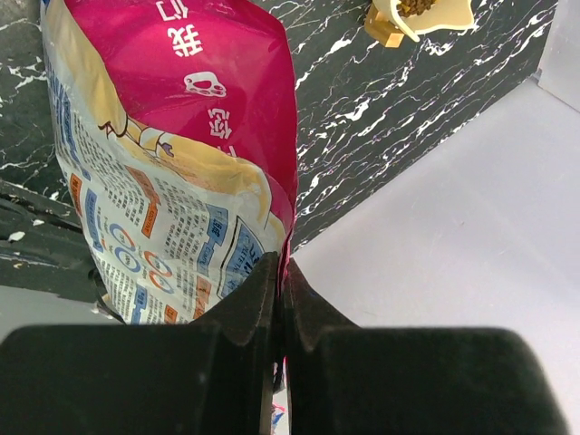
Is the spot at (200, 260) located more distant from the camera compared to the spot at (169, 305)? nope
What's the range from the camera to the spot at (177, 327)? Roughly 1.3in.
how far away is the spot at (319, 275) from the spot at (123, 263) They're about 21.0in apart.
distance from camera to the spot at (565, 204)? Estimated at 24.7in.
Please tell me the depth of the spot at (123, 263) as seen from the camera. I'd say 10.8in.
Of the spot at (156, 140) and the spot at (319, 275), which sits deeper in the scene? It would be the spot at (319, 275).
